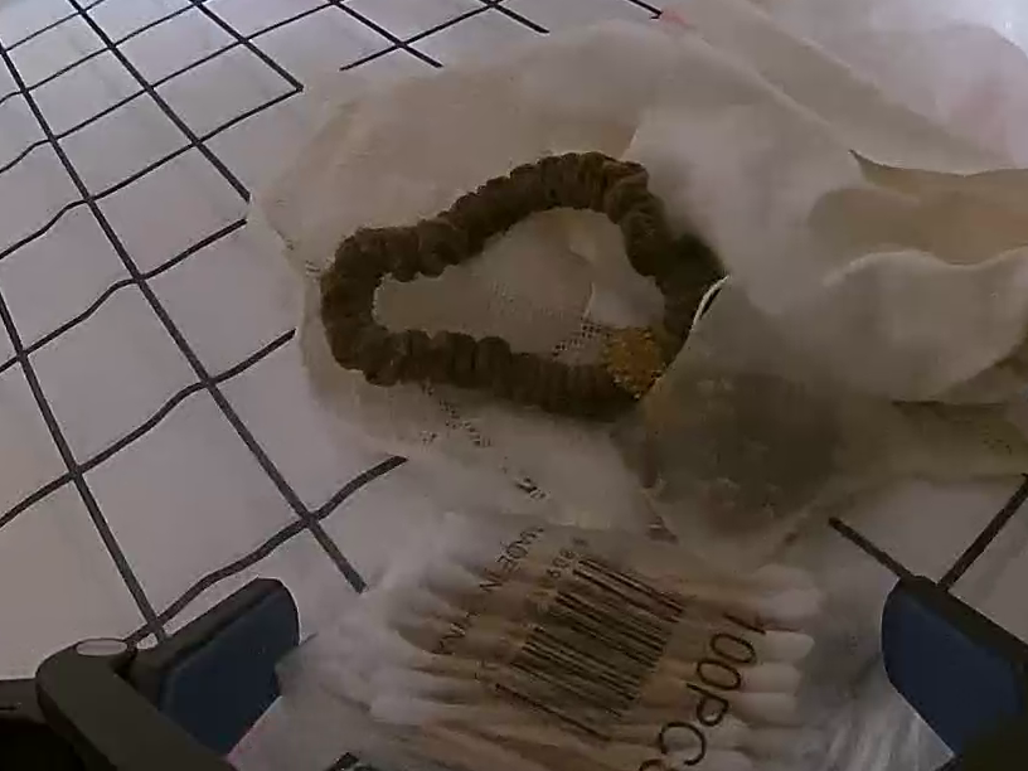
(1) Would you mind estimating how wide the brown scrunchie near [680, 266] is, in m?
Solution: ~0.051m
(2) Before I go further, how long is the brown scrunchie near [680, 266], in m?
Solution: ~0.076m
